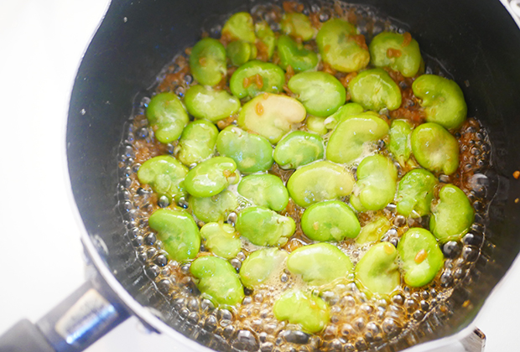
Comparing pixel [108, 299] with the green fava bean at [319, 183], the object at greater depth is the green fava bean at [319, 183].
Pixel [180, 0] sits 20.6 cm from the camera.
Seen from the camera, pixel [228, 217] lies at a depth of 20.2 cm.
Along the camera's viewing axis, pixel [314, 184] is 19.8 cm out.
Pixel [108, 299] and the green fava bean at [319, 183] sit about 8.1 cm from each other.
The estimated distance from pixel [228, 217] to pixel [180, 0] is 8.2 cm.
